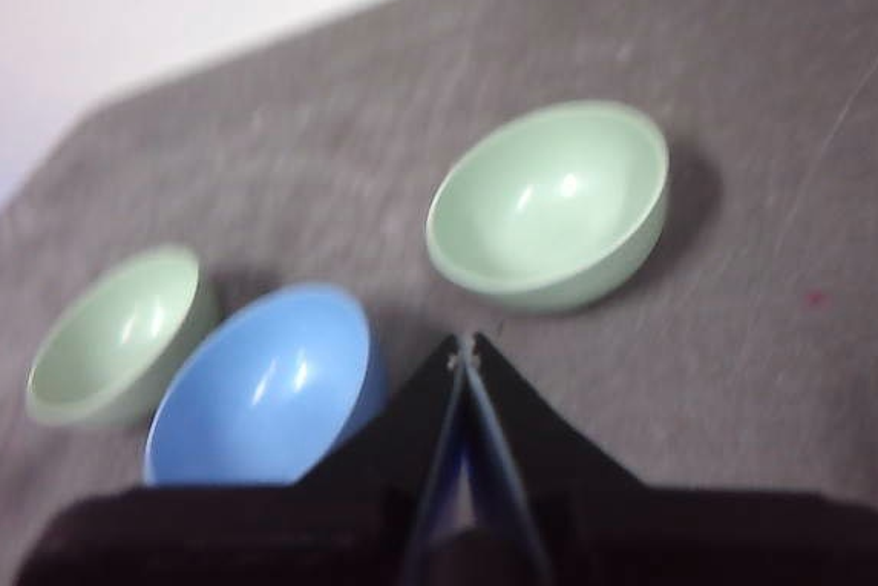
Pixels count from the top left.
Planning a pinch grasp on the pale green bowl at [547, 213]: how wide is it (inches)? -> About 5.0in
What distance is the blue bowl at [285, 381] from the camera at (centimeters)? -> About 42.7cm
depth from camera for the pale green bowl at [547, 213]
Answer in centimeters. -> About 41.3cm
